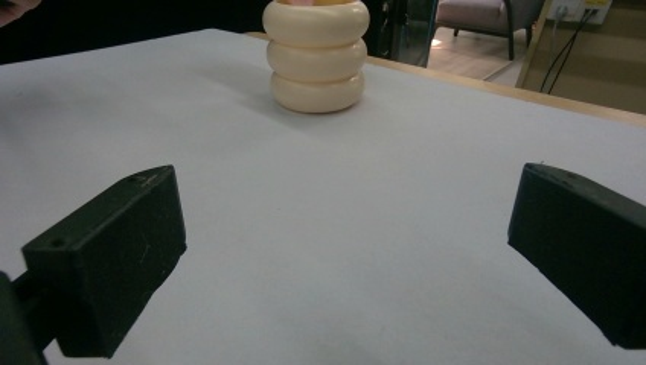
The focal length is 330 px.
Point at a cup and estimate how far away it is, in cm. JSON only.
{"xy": [317, 58], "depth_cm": 30.3}
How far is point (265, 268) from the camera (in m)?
0.18
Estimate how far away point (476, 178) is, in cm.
24.6
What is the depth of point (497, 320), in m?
0.15
